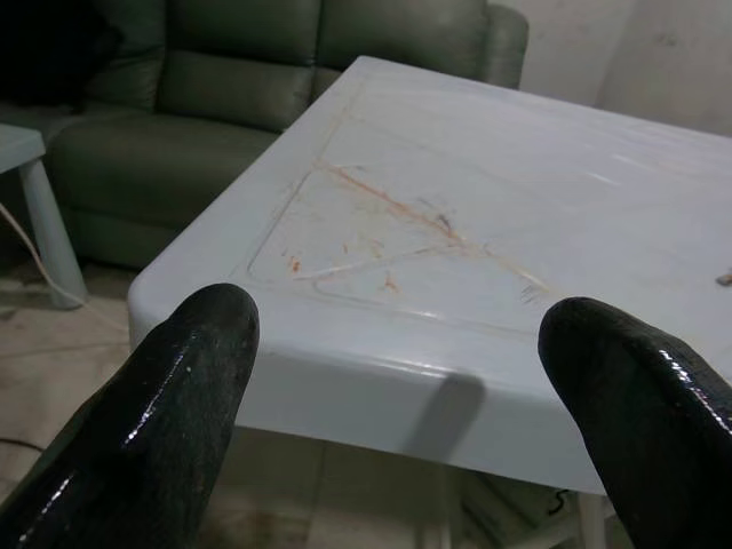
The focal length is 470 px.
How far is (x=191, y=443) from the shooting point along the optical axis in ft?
0.222

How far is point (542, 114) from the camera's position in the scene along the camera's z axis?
68.0 centimetres

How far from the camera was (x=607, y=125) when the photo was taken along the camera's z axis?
2.301 ft

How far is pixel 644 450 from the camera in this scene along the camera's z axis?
7.1cm

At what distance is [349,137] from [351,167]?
77mm

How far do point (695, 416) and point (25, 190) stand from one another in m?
1.275

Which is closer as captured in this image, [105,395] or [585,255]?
[105,395]

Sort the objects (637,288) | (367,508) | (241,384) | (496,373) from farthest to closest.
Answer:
(367,508) > (637,288) > (496,373) > (241,384)

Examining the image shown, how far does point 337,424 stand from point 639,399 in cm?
12.1

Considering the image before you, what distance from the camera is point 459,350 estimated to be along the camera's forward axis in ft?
0.561

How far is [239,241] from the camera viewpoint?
0.211 meters

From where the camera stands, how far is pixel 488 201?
1.036 ft

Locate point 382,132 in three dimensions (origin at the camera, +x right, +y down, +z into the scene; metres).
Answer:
(0.013, -0.131, 0.431)

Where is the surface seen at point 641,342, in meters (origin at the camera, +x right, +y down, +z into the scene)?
(0.044, 0.011, 0.075)

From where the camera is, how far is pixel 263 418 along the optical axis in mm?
174

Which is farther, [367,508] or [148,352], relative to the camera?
[367,508]

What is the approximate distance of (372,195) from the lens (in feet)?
0.945

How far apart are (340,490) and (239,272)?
0.831 m

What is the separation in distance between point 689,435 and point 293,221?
200 mm

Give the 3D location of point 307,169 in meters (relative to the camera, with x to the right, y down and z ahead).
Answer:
(-0.041, -0.068, 0.307)

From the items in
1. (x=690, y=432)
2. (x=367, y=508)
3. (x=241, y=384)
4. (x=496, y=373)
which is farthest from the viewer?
(x=367, y=508)

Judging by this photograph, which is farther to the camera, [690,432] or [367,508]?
[367,508]

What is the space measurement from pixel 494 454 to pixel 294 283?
10.2cm
